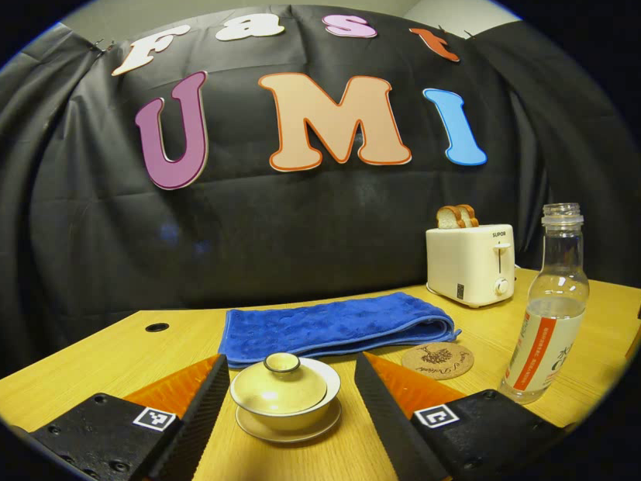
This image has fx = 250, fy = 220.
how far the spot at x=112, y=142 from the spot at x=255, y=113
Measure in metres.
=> About 0.424 m apart.
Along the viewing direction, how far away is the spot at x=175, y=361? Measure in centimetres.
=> Somewhere near 26.3 cm.
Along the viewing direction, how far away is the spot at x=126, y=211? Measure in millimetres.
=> Approximately 482 mm.
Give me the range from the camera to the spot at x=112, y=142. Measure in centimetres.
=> That's 45.4 cm.
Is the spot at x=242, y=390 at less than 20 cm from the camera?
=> Yes
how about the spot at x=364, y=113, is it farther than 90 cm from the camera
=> No
